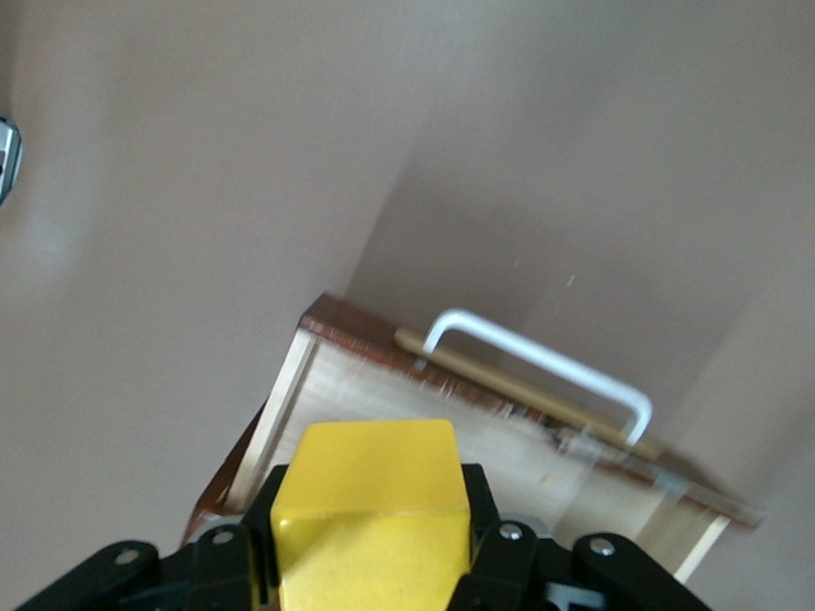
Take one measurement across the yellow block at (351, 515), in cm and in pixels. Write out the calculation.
Physical size ≈ 4.8 cm
Opposite edges: (271, 515), (469, 515)
Size in pixels = 469 − 271 = 198 px
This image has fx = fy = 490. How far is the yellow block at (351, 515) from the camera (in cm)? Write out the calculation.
Distance = focal length × physical size ÷ size in pixels = 490 × 4.8 ÷ 198 = 11.9 cm
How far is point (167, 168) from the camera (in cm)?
45.1
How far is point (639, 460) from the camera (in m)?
0.327
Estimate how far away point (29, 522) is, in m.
0.573
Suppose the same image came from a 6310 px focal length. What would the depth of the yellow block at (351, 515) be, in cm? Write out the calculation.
Distance = focal length × physical size ÷ size in pixels = 6310 × 4.8 ÷ 198 = 153.0 cm
